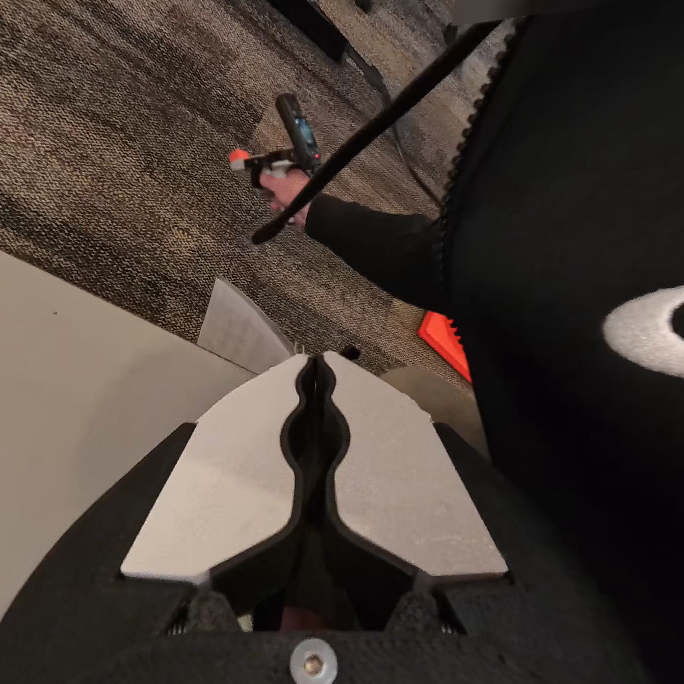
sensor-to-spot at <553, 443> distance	124 mm
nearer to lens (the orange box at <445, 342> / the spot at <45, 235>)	the spot at <45, 235>
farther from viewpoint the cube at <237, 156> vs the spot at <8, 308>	the cube at <237, 156>
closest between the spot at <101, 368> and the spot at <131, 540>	the spot at <131, 540>
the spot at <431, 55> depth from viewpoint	1472 mm
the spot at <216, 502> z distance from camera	70 mm
